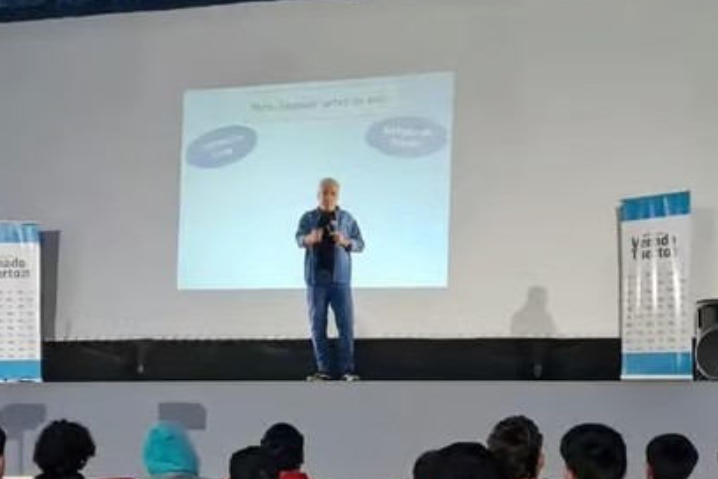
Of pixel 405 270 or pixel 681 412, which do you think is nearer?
pixel 681 412

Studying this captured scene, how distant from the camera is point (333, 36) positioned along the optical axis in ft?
27.8

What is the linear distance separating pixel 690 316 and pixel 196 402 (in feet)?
9.69

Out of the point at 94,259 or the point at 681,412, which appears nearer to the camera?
the point at 681,412

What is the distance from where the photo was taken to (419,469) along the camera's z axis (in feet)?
8.38

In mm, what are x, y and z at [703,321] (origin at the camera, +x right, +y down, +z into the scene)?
(1904, 458, 6852)

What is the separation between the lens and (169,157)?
28.2ft

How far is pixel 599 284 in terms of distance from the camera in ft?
25.5

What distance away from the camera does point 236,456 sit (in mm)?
3764

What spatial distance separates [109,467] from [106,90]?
3.12m

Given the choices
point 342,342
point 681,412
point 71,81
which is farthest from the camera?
point 71,81

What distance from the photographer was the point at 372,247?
8039 millimetres

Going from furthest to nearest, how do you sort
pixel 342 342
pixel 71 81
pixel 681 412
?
1. pixel 71 81
2. pixel 342 342
3. pixel 681 412

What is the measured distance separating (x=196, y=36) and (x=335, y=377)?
2801 millimetres

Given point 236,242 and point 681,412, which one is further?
point 236,242

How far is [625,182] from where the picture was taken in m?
7.80

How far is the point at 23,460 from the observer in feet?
22.7

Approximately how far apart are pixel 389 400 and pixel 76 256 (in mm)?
3199

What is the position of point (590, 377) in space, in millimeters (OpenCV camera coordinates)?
(1451, 870, 7706)

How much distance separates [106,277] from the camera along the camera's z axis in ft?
28.2

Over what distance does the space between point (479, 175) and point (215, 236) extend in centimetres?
184

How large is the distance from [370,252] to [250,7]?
199cm

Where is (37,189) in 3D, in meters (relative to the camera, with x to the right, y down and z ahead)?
(-2.35, -0.37, 8.90)
